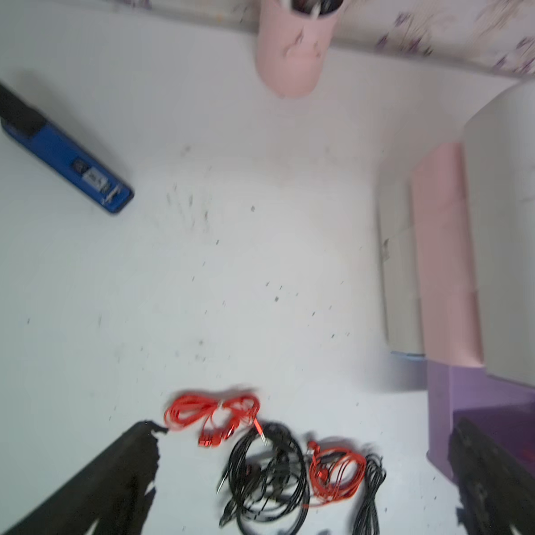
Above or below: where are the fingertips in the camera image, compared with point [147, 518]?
In the camera image, the fingertips are above point [147, 518].
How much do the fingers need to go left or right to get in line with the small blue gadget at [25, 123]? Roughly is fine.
My estimate is 27 cm to the left.
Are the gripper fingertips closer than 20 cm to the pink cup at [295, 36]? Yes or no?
no
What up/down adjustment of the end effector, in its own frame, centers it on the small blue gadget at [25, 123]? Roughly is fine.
You'd move 7 cm up.
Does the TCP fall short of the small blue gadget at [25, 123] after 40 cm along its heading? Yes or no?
no
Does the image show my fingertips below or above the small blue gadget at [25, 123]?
In the image, the fingertips are below the small blue gadget at [25, 123].
